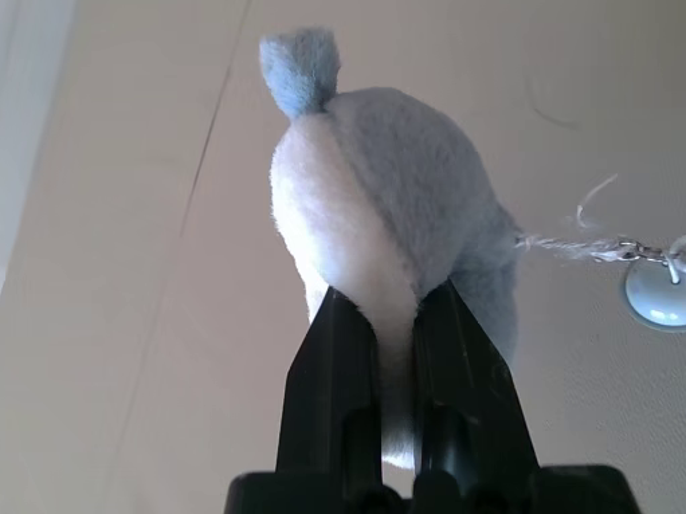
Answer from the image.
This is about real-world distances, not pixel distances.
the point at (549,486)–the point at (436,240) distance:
5.9cm
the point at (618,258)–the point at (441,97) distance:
10.4cm
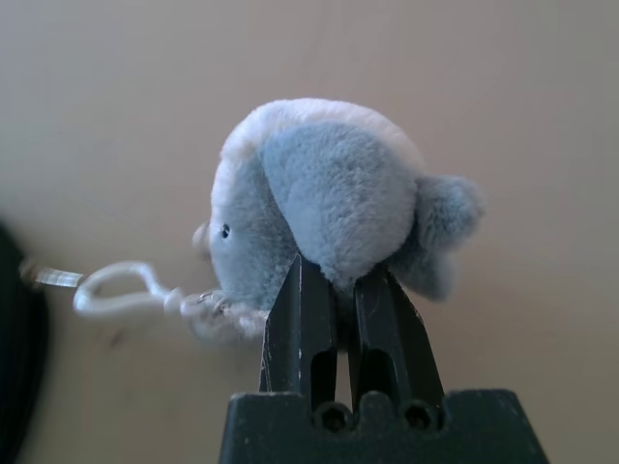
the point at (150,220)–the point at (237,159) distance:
7.1cm
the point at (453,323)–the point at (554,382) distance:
3.8cm
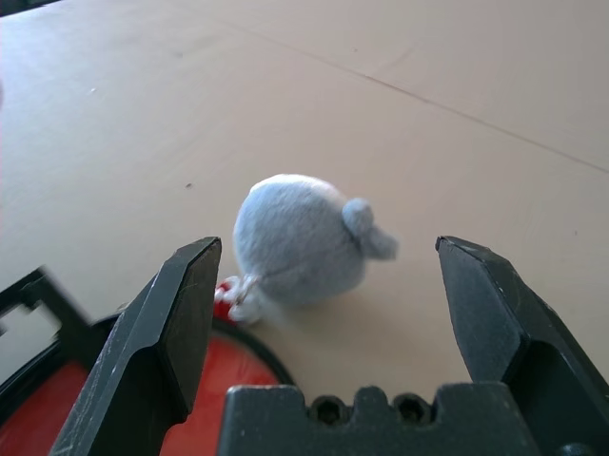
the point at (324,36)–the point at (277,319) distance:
42.5cm
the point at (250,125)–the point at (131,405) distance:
33.1cm
